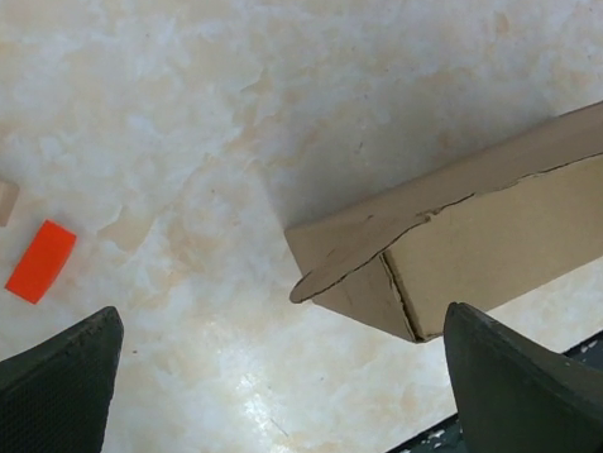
The estimated depth of the spot at pixel 18,377 from the camera is 9.1 centimeters.
The spot at pixel 301,192 is farther from the camera than the spot at pixel 68,347 by 31.7 centimeters.
Between the spot at pixel 133,276 and the spot at pixel 482,420, the more distant from the lens is the spot at pixel 133,276.
The distance between the lens and the spot at pixel 272,368 is 41.5 centimeters.
